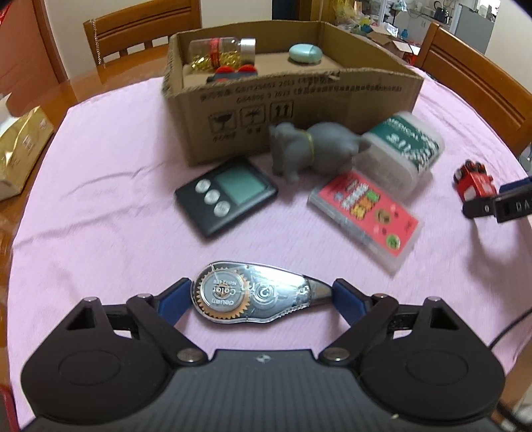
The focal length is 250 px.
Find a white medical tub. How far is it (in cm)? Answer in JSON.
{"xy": [404, 150], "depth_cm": 17.4}
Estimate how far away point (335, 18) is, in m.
2.598
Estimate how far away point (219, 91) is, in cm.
15.8
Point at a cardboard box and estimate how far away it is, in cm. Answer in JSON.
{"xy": [299, 100], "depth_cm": 18.3}
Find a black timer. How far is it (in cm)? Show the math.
Position in the image: (226, 194)
Edge pixels: (188, 217), (259, 171)
Size in the image = √((259 - 188)² + (217 - 171)²) = 85 px
Physical size ≈ 6.8 cm
Distance from the camera = focal length × physical size / size in the image = 250 × 6.8 / 85 = 20.0 cm
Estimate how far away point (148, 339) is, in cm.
7.0
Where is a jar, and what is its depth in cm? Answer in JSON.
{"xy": [223, 52], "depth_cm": 27.6}
